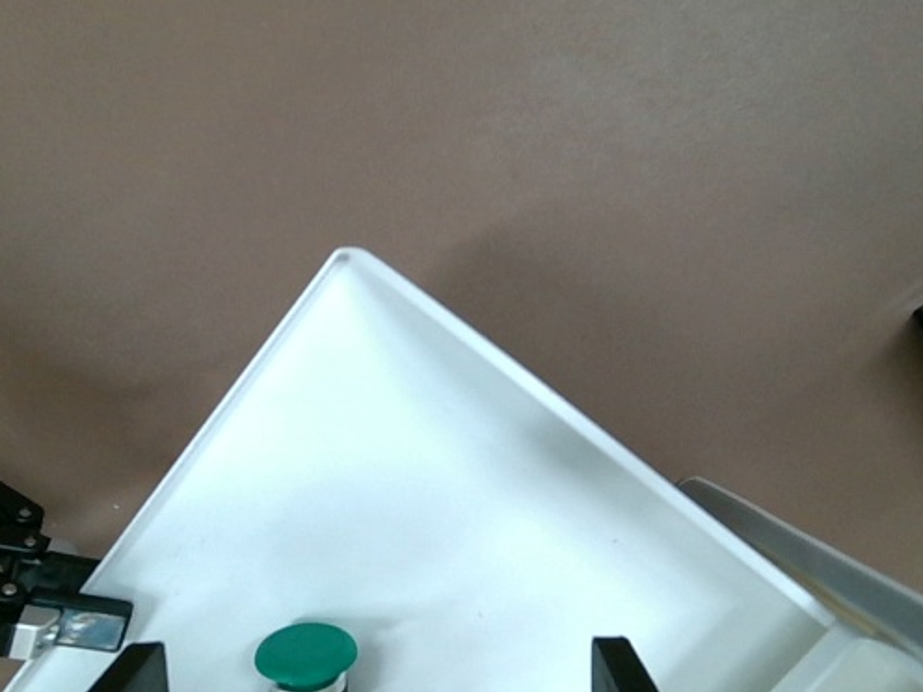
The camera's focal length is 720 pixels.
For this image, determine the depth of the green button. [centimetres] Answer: 26.1
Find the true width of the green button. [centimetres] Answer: 3.6
